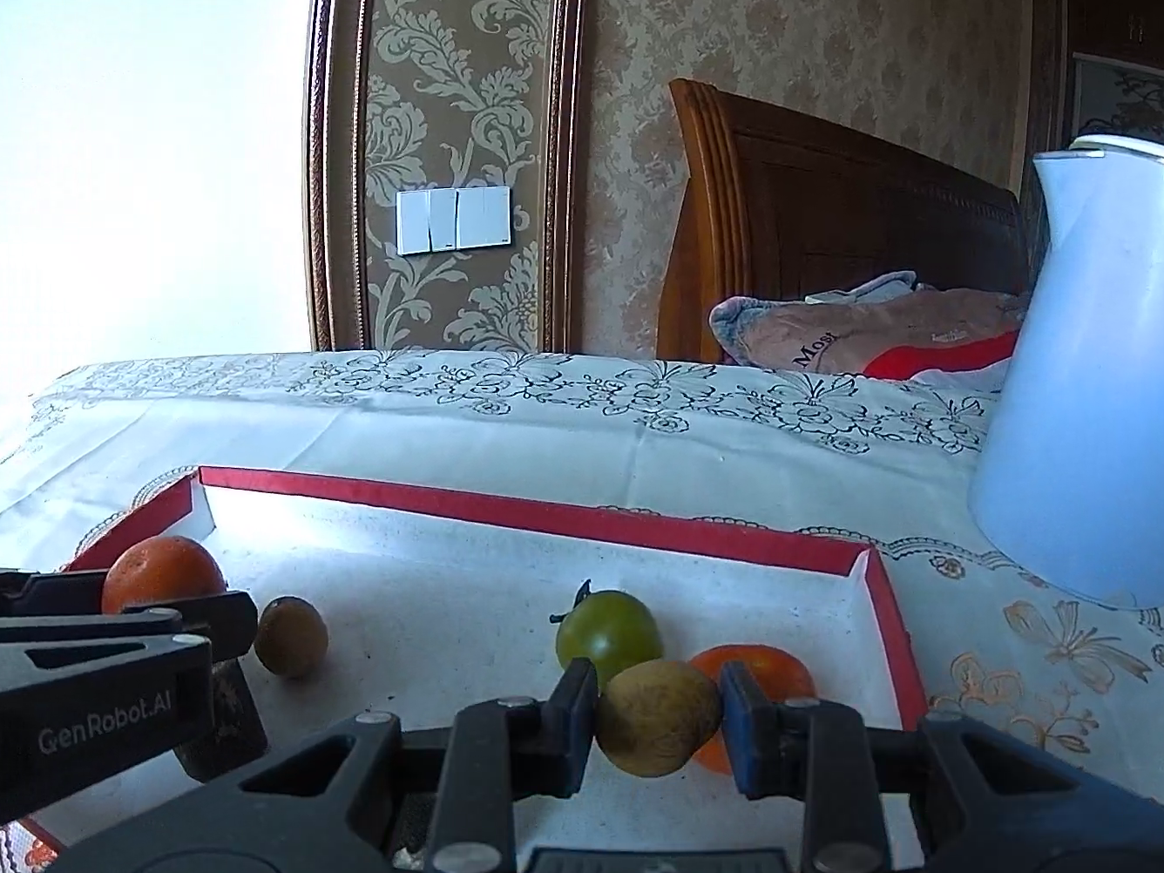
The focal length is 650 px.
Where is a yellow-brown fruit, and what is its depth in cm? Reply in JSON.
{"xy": [656, 718], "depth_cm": 12.3}
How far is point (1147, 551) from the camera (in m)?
0.264
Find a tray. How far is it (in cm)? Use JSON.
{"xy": [538, 506], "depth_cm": 25.7}
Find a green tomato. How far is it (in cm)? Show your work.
Position in the image: (610, 637)
Edges: (556, 653), (646, 606)
Size in pixels = √((646 - 556)² + (653 - 606)²) = 102 px
True size ≈ 3.3 cm
Depth = focal length × true size / size in pixels = 650 × 3.3 / 102 = 21.0 cm
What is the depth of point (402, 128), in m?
0.701
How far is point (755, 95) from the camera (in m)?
1.115
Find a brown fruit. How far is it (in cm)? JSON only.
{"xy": [292, 637], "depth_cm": 19.5}
